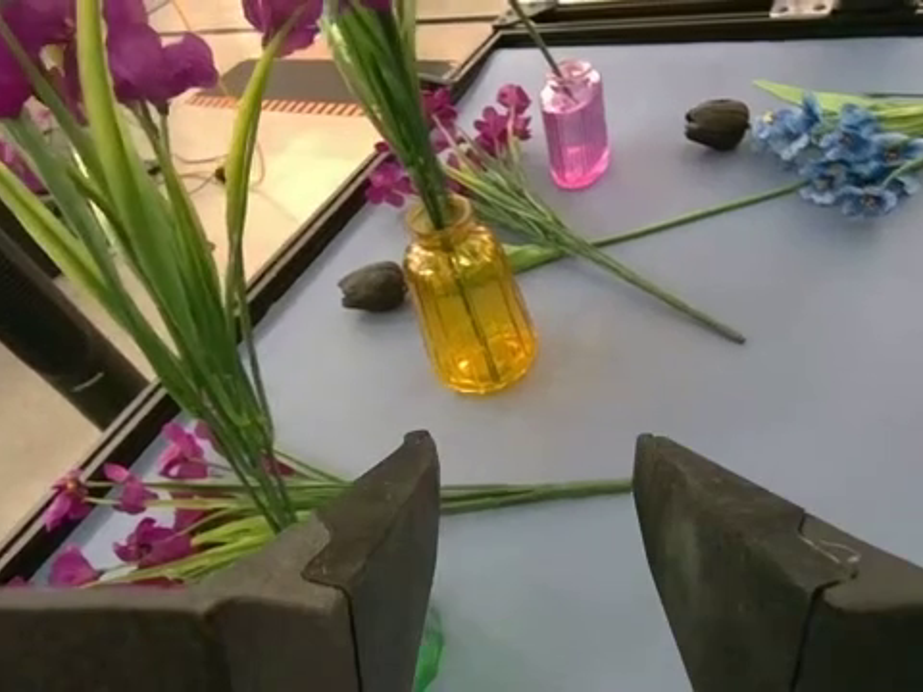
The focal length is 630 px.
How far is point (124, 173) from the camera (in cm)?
15.9
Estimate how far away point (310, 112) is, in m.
2.82
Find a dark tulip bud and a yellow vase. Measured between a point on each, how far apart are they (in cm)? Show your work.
Dark tulip bud: at (718, 118), depth ≈ 45.9 cm
Yellow vase: at (473, 320), depth ≈ 33.8 cm
Offset across the image ≈ 23.8 cm
Depth offset = 45.9 − 33.8 = 12.1 cm
Straight-line distance = √(offset across the image² + depth offset²) = √(23.8² + 12.1²) = 26.7 cm
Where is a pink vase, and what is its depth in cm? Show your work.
Pixel: (573, 95)
Edge pixels: (568, 60), (581, 188)
Size in the image = √((581 − 568)² + (188 − 60)²) = 129 px
Real size ≈ 9.5 cm
Depth = focal length × real size ÷ size in the image = 630 × 9.5 ÷ 129 = 46.4 cm
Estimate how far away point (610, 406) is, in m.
0.34
